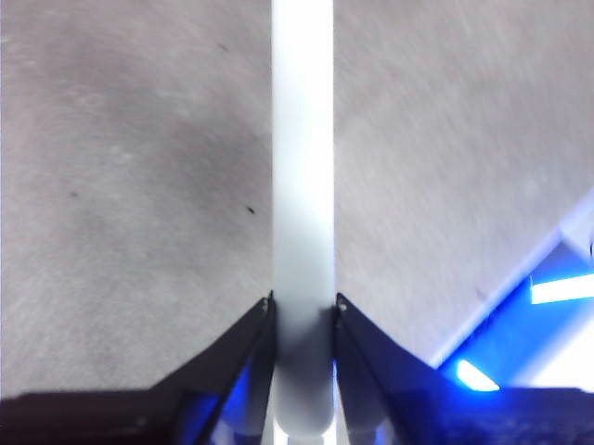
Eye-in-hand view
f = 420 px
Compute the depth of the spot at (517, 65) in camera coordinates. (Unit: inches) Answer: Its depth is about 11.4 inches.
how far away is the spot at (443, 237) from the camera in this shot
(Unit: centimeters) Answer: Roughly 27.4 centimeters from the viewpoint.
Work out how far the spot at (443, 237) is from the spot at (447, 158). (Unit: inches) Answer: It comes to 2.1 inches.
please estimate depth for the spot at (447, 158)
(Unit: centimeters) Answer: The depth is 28.2 centimeters.
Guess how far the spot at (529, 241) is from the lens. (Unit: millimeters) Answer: About 271 millimeters from the camera.
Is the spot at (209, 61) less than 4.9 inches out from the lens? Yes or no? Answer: no
